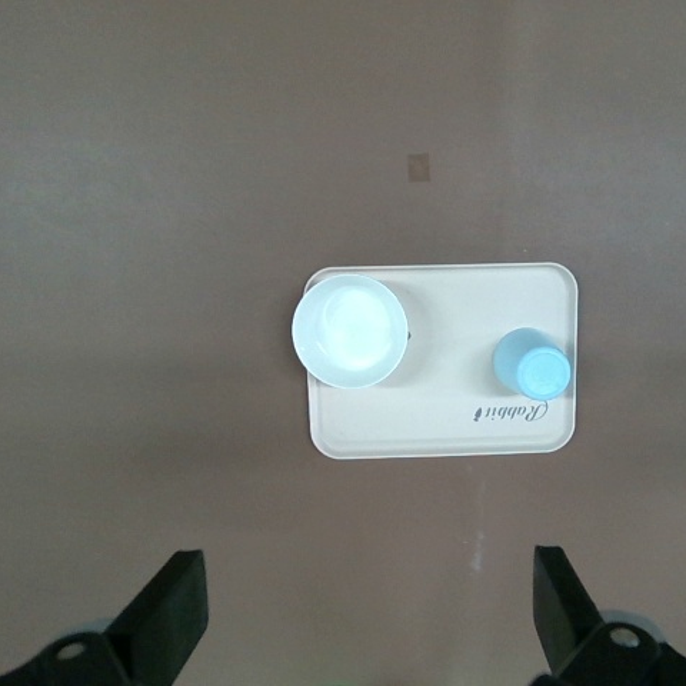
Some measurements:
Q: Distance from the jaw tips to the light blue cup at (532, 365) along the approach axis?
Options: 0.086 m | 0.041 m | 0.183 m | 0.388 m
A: 0.388 m
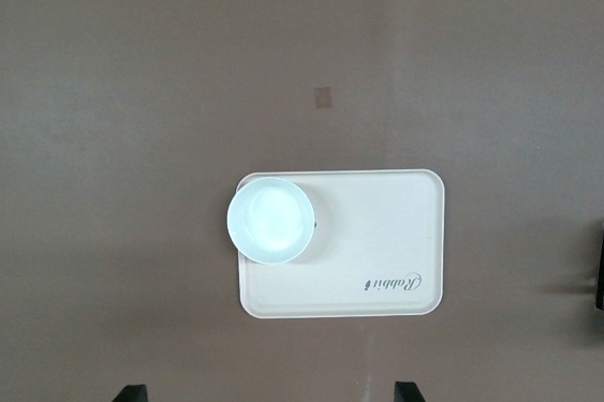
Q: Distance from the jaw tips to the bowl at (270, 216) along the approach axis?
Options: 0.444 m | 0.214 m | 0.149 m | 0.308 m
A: 0.444 m
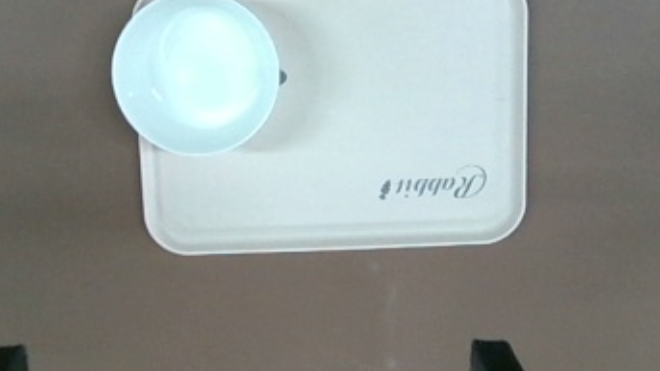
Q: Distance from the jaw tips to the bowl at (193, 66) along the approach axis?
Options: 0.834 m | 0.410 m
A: 0.410 m
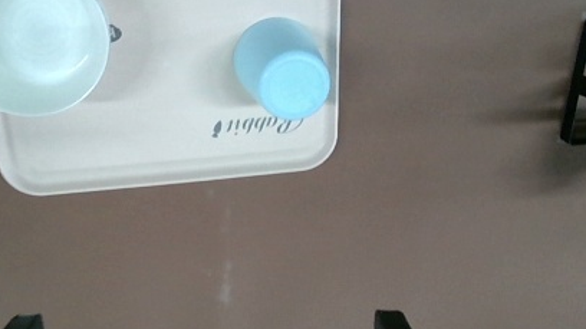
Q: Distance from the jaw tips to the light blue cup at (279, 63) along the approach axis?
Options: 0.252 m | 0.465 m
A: 0.252 m
